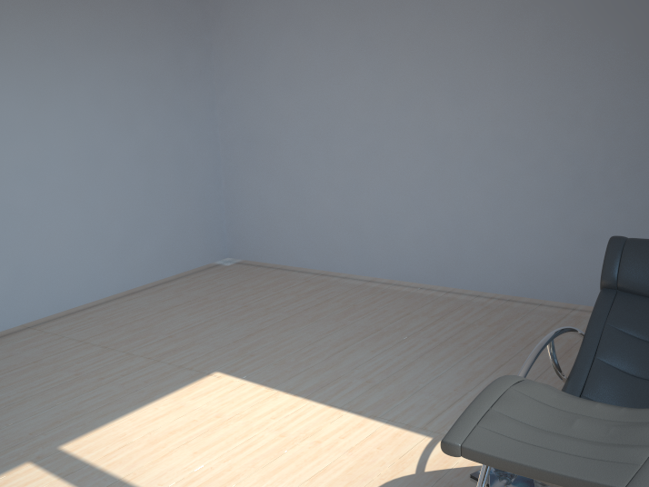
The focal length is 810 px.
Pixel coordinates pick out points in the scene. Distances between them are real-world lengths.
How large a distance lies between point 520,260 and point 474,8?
189cm

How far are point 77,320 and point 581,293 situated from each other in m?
3.80

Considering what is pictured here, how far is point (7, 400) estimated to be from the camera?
471cm

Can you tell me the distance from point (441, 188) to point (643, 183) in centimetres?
150

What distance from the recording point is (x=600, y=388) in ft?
11.5

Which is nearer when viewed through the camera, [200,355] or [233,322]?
[200,355]

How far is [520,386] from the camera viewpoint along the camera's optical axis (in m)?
2.87

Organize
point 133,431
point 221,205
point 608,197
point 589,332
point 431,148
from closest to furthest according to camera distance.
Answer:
point 589,332 < point 133,431 < point 608,197 < point 431,148 < point 221,205

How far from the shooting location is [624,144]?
5552 millimetres

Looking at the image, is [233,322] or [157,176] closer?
[233,322]

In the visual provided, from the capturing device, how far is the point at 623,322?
373 centimetres

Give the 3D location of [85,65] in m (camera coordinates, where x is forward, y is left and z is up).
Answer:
(6.30, 1.89, 1.41)

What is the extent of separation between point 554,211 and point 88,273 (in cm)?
367

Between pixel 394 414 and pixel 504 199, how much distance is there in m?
2.39

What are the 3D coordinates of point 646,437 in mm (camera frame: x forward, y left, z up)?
(2469, -963, -582)

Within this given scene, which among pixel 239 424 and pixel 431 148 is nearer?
pixel 239 424

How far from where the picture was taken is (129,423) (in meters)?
4.33

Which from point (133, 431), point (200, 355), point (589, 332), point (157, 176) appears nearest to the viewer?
point (589, 332)

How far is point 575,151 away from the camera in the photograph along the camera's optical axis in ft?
18.9

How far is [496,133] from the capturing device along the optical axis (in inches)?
238

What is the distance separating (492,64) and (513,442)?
400 cm

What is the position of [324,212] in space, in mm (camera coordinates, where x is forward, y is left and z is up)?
(7112, 6, 276)

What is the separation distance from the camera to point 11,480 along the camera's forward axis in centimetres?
376
